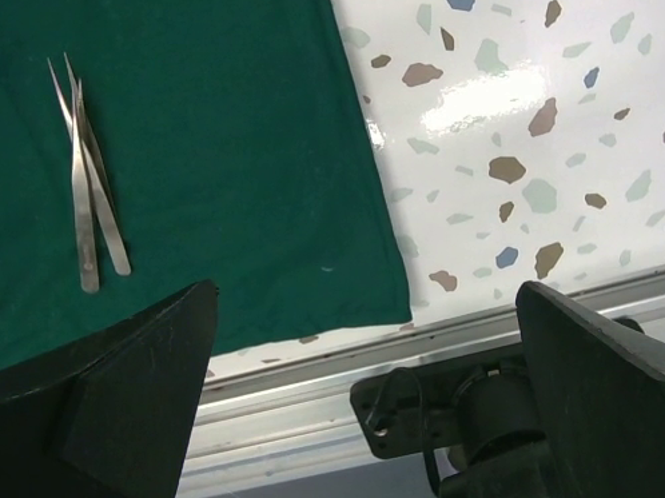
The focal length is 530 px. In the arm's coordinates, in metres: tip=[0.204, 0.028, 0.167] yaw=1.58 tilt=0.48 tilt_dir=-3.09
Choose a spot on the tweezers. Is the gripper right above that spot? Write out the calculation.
Tweezers: pixel (91, 192)
Going straight down, the gripper lands at: (374, 155)
Error right in the picture ≈ -0.163 m
Error up in the picture ≈ -0.021 m
Picture right, in the arm's axes = (cos(yaw), sin(yaw)) = (cos(1.58), sin(1.58)) = (-0.009, 1.000)
Picture up, in the arm's axes = (-sin(yaw), cos(yaw)) = (-1.000, -0.009)
Move = error right × picture right + error up × picture up = -0.163 × (-0.009, 1.000) + (-0.021) × (-1.000, -0.009) = (0.022, -0.163) m
Goal = tip + move = (0.204, 0.028) + (0.022, -0.163) = (0.226, -0.135) m
Distance to move = √(0.022² + (-0.163)²) = 0.164 m
Lined up (within 0.02 m)? 0.164 ≥ 0.02, so no
